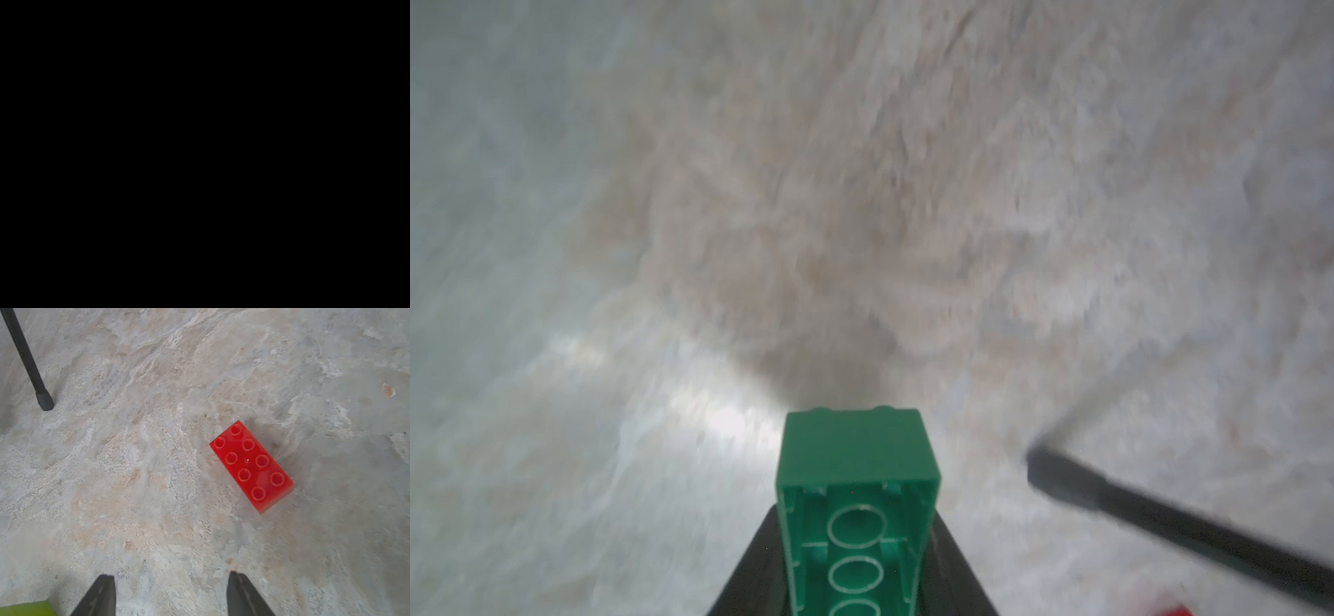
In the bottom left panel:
The glossy red brick @ 251,466 lies at roughly 7.5 inches from the camera.
The true width of the glossy red brick @ 251,466 is 1.2 inches.
